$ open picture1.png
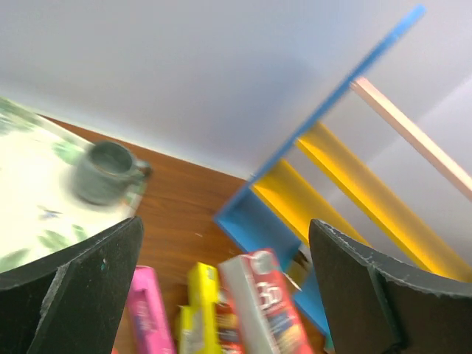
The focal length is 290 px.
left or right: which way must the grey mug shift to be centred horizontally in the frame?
right

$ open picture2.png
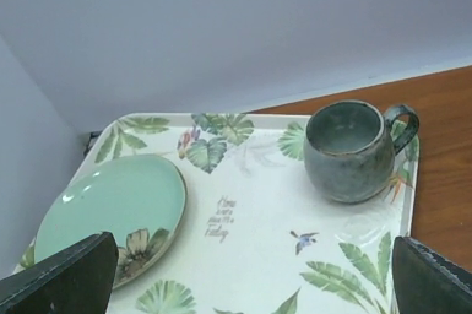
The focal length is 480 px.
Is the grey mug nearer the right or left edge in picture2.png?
right

